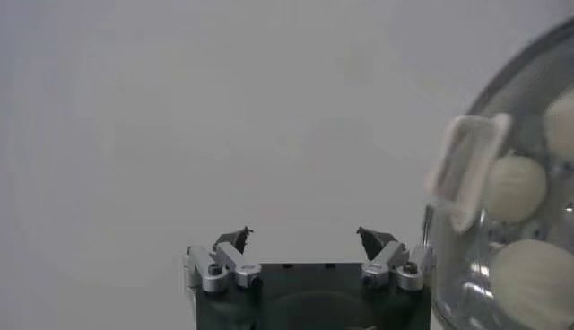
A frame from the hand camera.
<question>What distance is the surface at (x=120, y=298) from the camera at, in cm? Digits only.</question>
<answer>59.6</answer>
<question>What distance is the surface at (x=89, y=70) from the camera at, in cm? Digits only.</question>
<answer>62.9</answer>
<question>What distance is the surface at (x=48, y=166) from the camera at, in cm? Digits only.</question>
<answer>62.1</answer>
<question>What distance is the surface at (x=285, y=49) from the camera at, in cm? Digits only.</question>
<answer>60.6</answer>
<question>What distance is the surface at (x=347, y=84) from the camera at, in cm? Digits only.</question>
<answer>59.7</answer>
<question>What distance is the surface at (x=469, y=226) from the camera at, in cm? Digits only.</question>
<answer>36.0</answer>
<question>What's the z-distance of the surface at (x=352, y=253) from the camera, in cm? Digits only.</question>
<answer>59.0</answer>
